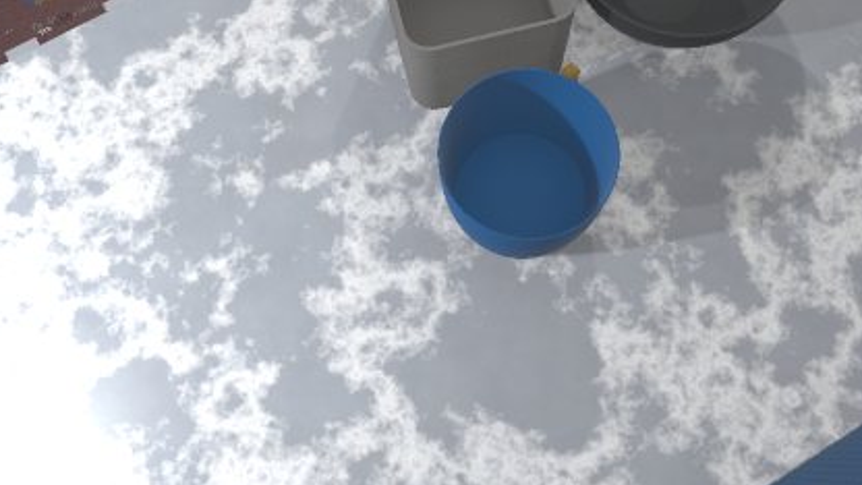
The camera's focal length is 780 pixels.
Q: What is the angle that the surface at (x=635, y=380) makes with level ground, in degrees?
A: 0
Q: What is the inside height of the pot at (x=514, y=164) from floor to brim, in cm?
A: 11.1
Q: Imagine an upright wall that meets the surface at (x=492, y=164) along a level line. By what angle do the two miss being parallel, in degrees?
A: 90
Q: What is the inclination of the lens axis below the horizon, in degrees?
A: 75
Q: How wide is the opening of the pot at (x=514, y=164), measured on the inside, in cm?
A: 15.0
